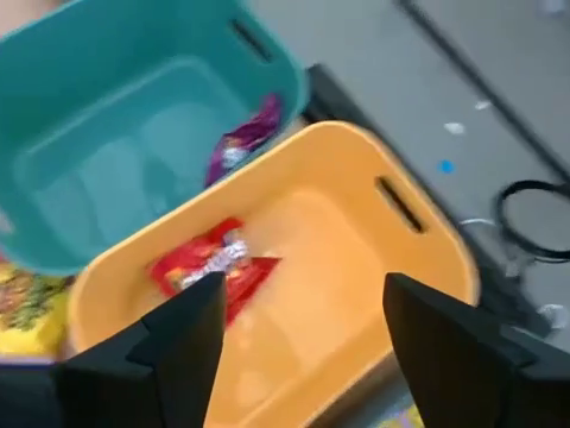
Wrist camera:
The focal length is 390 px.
| measured depth of the spot at (274, 282) (cm) | 28 |
| camera range to the spot at (382, 117) (cm) | 138 |
| the purple packet located at (244, 136) depth (cm) | 27 |
| spatial distance the purple packet located at (244, 136) to the orange bin located at (429, 257) (cm) | 15 |
| depth at the orange bin located at (429, 257) (cm) | 25 |
| foreground pick, the spot at (553, 35) vs the spot at (311, 83) | spot at (311, 83) |
